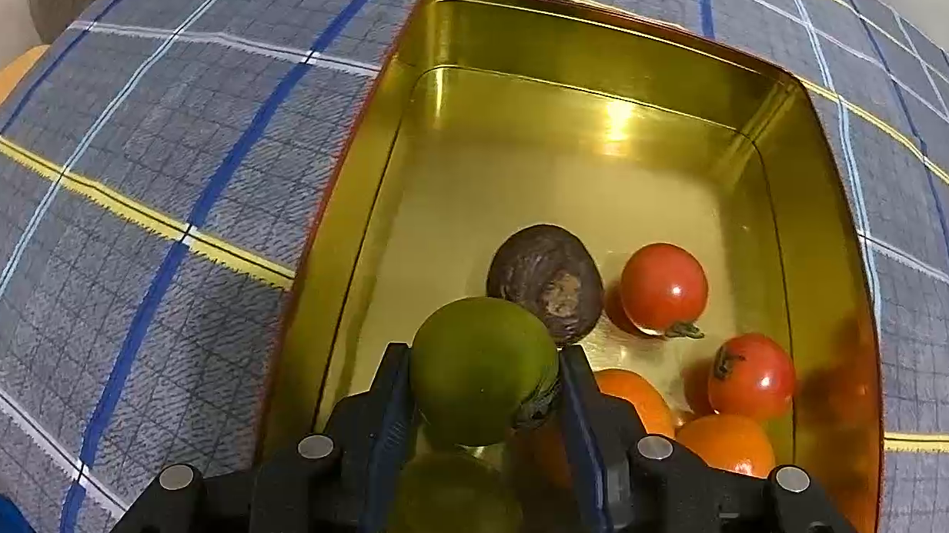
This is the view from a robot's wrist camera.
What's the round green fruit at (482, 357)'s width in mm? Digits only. 34
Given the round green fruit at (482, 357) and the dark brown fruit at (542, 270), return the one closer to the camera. round green fruit
